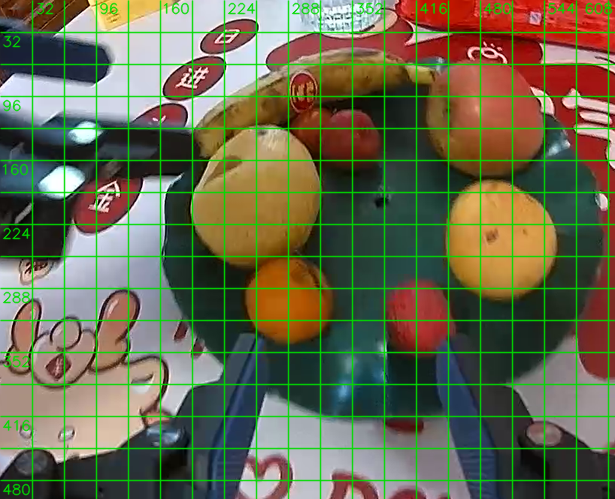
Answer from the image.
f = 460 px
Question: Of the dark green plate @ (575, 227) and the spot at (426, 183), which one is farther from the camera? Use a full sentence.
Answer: Given the spot at (426, 183) and the dark green plate @ (575, 227), the farther one from the lens is the spot at (426, 183).

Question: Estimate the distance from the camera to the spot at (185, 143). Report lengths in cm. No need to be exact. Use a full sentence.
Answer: The spot at (185, 143) appears at a camera distance of 14 cm.

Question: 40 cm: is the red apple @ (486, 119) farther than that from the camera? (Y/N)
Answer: N

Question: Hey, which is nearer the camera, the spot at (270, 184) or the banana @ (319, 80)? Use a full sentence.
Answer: Out of the spot at (270, 184) and the banana @ (319, 80), closest to the camera is the spot at (270, 184).

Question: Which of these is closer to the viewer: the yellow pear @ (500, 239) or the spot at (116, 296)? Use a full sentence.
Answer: Comparing the yellow pear @ (500, 239) and the spot at (116, 296), the smaller distance from the camera belongs to the yellow pear @ (500, 239).

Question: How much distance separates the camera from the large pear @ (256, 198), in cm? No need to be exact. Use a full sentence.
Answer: The picture puts the large pear @ (256, 198) at a depth of 21 cm.

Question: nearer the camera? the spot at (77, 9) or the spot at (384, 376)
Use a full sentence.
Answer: Checking the spot at (77, 9) against the spot at (384, 376), the one with less depth is the spot at (384, 376).

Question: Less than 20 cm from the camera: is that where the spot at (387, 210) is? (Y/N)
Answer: N

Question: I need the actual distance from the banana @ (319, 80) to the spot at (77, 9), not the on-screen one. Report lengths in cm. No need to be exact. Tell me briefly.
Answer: The banana @ (319, 80) and the spot at (77, 9) are 139 cm apart.

